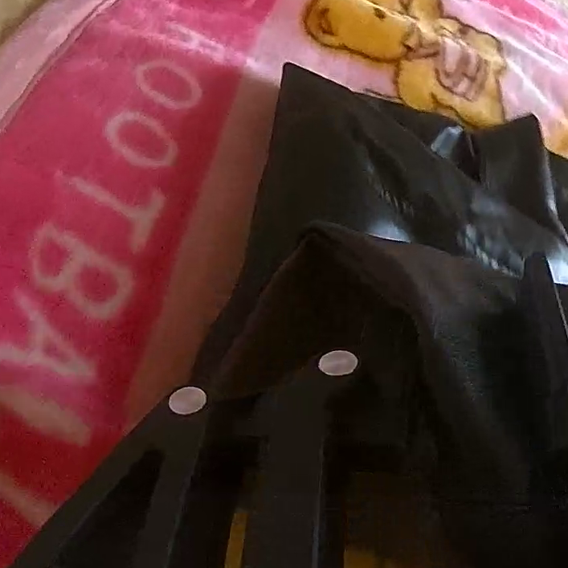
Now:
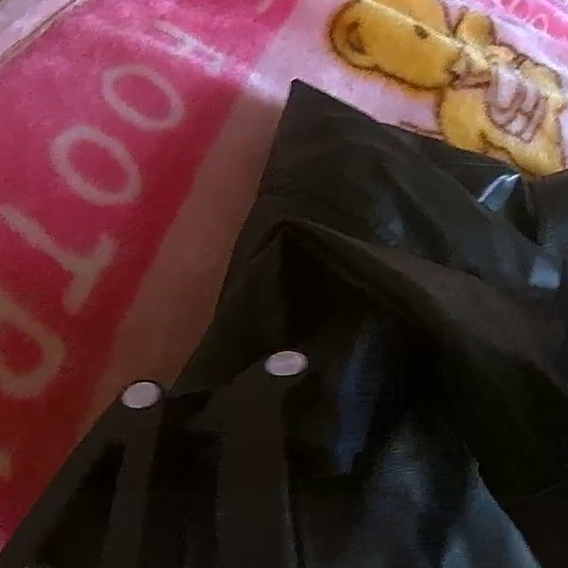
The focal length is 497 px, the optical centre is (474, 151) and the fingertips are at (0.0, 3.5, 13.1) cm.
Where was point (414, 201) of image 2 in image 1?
[380, 148]
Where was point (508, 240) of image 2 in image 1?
[454, 179]
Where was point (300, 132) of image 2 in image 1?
[294, 105]
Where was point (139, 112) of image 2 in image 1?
[167, 96]
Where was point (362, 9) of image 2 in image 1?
out of view
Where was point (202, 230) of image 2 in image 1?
[228, 180]
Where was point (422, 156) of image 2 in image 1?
[386, 116]
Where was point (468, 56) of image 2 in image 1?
[420, 31]
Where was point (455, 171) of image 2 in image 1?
[412, 126]
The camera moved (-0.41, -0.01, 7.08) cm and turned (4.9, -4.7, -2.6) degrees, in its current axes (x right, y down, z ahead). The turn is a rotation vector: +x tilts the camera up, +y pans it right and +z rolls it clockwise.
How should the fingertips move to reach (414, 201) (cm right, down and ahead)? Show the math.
In image 1: (380, 148)
Lens distortion: too large to triangulate
Estimated depth ≈ 18.0 cm
Right of the camera = (x - centre x) · depth / focal length = (414 - 474) · 18.0 / 497 = -2.2 cm
Down from the camera = (y - centre y) · depth / focal length = (201 - 151) · 18.0 / 497 = 1.8 cm
Offset = (right, down, depth) - fingertips = (-2.2, 1.8, 18.0) - (0.0, 3.5, 13.1) = (-2.2, -1.7, 4.9) cm
Is that point where the fingertips would close? no
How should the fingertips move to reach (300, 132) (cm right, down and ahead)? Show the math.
In image 1: (294, 105)
Lens distortion: too large to triangulate
Estimated depth ≈ 18.3 cm
Right of the camera ≈ -6.7 cm
Down from the camera ≈ -0.7 cm
Offset = (right, down, depth) - fingertips = (-6.7, -0.7, 18.3) - (0.0, 3.5, 13.1) = (-6.7, -4.2, 5.2) cm
Is that point where the fingertips would close? no
